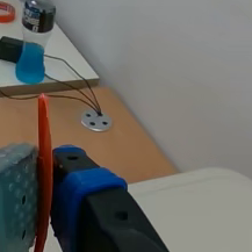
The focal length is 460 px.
Q1. Does the camera see the point at (181, 16) at a greater distance than the thin orange handle near (42, 190)? Answer in JSON.
A1. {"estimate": true}

Q2. Does the camera see the point at (80, 185) at a greater distance than the point at (127, 141)? Answer in JSON.
A2. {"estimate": false}

Q3. Does the camera see the point at (214, 1) at a greater distance than the point at (178, 157)? Answer in JSON.
A3. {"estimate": false}

Q4. Give an estimate of the distance between the point at (178, 157) and the thin orange handle near (42, 190). Answer in inches. Roughly is fine. Answer in JSON.
A4. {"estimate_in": 34}

